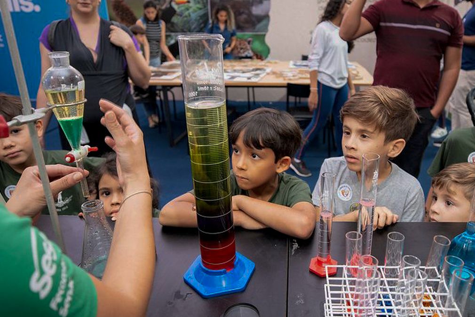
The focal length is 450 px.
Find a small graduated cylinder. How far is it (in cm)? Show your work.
Position in the image: (324, 235)
Edge pixels: (323, 260), (326, 211)
Size in the image = √((326 - 323)² + (260 - 211)²) = 49 px
True size ≈ 8.8 cm
Depth = focal length · true size / size in the image = 450 · 8.8 / 49 = 80.8 cm
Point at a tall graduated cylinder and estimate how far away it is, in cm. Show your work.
Position in the image: (209, 147)
Edge pixels: (200, 34), (218, 269)
Size in the image = √((218 - 200)² + (269 - 34)²) = 236 px
True size ≈ 37.6 cm
Depth = focal length · true size / size in the image = 450 · 37.6 / 236 = 71.7 cm
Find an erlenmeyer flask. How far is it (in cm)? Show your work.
Position in the image: (96, 239)
Edge pixels: (95, 200), (96, 277)
Size in the image = √((96 - 95)² + (277 - 200)²) = 77 px
True size ≈ 13.0 cm
Depth = focal length · true size / size in the image = 450 · 13.0 / 77 = 76.0 cm
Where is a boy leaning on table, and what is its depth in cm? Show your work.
Position in the image: (259, 179)
Edge pixels: (195, 226), (299, 126)
Size in the image = √((299 - 195)² + (226 - 126)²) = 144 px
True size ≈ 35.0 cm
Depth = focal length · true size / size in the image = 450 · 35.0 / 144 = 109.4 cm
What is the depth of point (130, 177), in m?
0.677
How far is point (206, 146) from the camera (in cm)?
70.6
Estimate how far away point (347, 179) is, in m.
1.244
